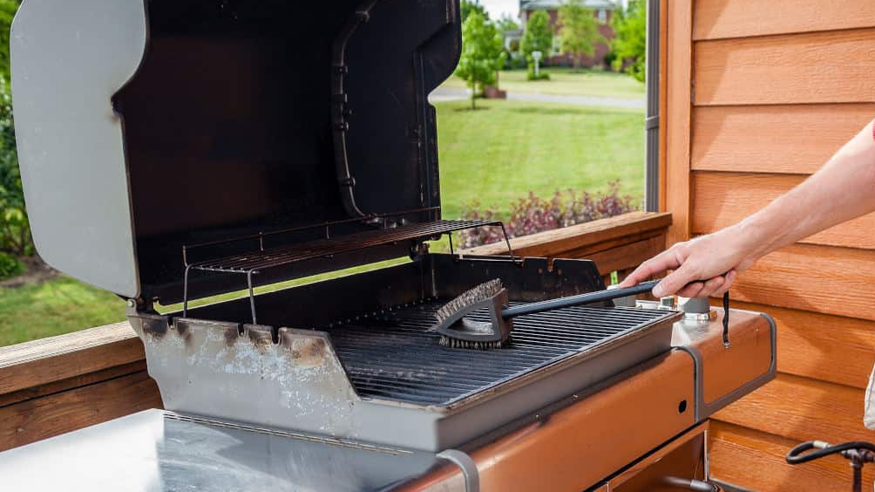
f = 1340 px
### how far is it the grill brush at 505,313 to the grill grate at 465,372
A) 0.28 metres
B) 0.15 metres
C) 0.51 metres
B

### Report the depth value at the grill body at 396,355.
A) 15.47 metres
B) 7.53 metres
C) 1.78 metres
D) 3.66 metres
C

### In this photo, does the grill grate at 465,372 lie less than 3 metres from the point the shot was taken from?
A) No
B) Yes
B

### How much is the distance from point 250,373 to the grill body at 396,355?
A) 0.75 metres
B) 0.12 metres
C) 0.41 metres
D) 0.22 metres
D

